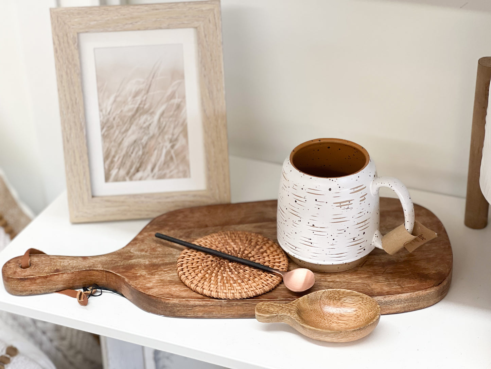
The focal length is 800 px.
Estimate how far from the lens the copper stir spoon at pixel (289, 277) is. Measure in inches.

28.9 in

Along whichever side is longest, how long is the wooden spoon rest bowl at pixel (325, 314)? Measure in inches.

4.3 in

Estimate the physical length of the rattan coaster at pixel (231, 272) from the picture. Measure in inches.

4.1 in

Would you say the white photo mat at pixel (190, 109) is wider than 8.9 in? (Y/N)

N

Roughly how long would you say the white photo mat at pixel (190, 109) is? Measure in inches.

6.6 in

